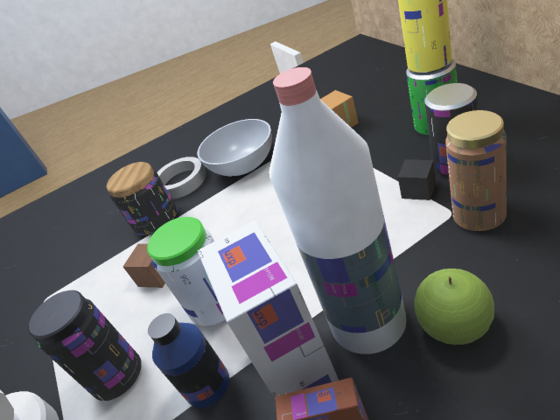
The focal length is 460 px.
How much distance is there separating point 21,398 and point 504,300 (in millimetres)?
578

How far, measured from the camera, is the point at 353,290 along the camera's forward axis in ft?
1.444

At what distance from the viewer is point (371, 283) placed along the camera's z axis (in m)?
0.439

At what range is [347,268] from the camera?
420 mm

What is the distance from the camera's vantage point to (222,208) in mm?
795

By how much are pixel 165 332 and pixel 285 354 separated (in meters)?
0.125

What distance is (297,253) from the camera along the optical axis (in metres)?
0.657

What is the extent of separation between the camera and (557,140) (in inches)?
26.39

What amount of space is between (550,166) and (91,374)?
0.643 meters

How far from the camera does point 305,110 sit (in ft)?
1.156

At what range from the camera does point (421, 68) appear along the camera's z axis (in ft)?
2.300

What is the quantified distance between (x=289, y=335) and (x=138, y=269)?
337 mm

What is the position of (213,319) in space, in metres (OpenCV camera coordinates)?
(-0.084, 0.140, 0.591)

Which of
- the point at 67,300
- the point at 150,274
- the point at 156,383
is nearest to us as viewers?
the point at 67,300

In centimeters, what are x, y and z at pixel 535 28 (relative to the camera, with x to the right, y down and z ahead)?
(40.0, -28.5, 72.7)

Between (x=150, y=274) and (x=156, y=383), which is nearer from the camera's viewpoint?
(x=156, y=383)

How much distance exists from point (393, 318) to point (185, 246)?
0.792 feet

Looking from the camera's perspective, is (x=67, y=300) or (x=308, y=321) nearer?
(x=308, y=321)

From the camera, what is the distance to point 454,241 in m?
0.589

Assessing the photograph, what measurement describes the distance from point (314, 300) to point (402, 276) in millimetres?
113

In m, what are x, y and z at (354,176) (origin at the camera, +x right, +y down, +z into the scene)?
(0.059, -0.027, 0.368)

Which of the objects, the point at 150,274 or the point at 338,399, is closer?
the point at 338,399

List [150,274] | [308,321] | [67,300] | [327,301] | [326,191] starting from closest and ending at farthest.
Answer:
[326,191] < [308,321] < [327,301] < [67,300] < [150,274]
